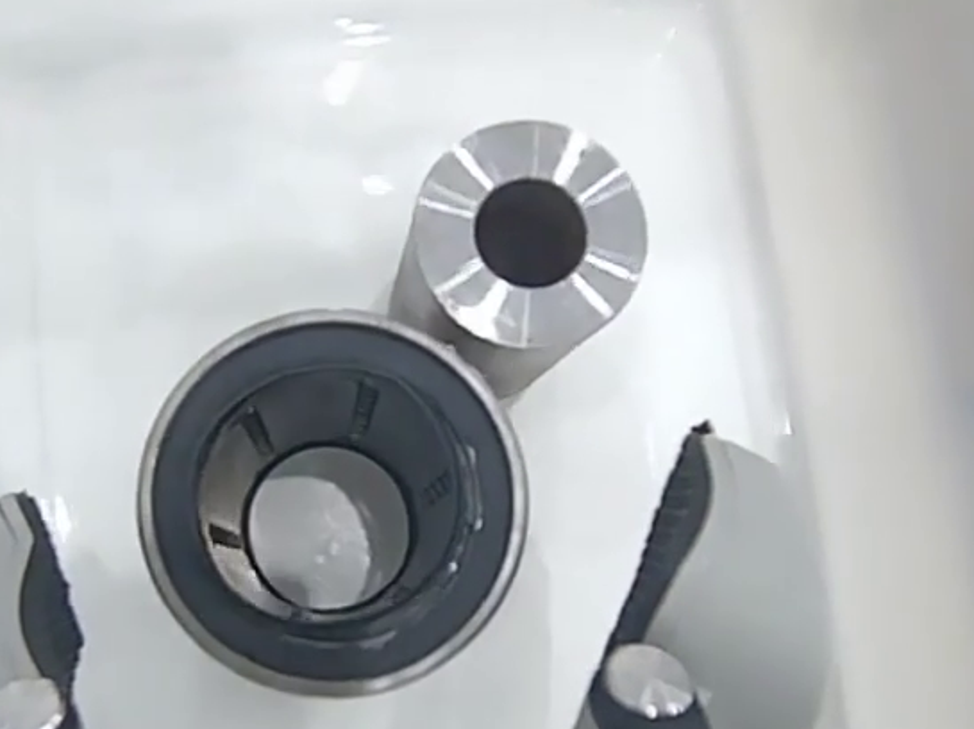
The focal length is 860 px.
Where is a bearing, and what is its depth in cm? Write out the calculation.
Location: (195, 544)
Edges: (140, 491), (524, 515)
Size in the image = sqrt((524 - 140)^2 + (515 - 491)^2) = 385 px
Actual size ≈ 5.0 cm
Depth = focal length * actual size / size in the image = 860 * 5.0 / 385 = 11.2 cm
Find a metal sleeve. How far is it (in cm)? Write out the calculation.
Location: (506, 299)
Edges: (427, 173), (612, 318)
Size in the image = sqrt((612 - 427)^2 + (318 - 173)^2) = 235 px
Actual size ≈ 3.8 cm
Depth = focal length * actual size / size in the image = 860 * 3.8 / 235 = 13.9 cm
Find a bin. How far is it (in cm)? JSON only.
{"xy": [953, 206], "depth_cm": 13.9}
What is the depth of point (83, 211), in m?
0.187
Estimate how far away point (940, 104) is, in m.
0.139
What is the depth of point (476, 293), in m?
0.136
